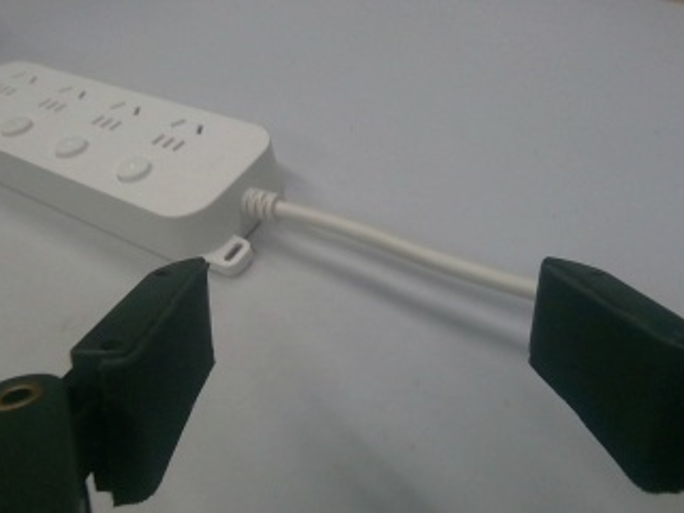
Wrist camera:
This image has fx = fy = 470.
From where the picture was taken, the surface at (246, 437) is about 0.153 metres away.
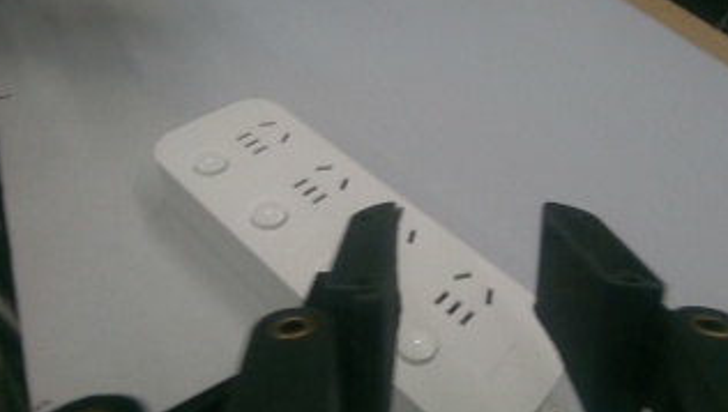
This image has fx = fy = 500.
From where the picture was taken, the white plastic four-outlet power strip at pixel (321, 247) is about 0.211 metres away.
